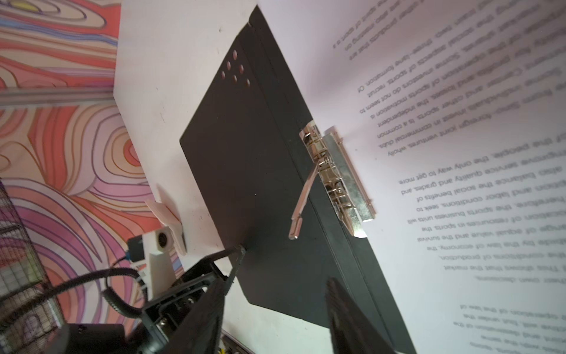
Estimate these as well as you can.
**the depth at the spot at pixel (207, 192)?**
About 34.8 centimetres

**How far away does the spot at pixel (348, 121) sit from the point where this was shot?**
About 14.6 centimetres

**How far is the spot at pixel (207, 192) from the spot at pixel (279, 342)?**
About 26.3 centimetres

**How far away does the spot at pixel (157, 173) sit from the point where this was shot?**
About 52.1 centimetres

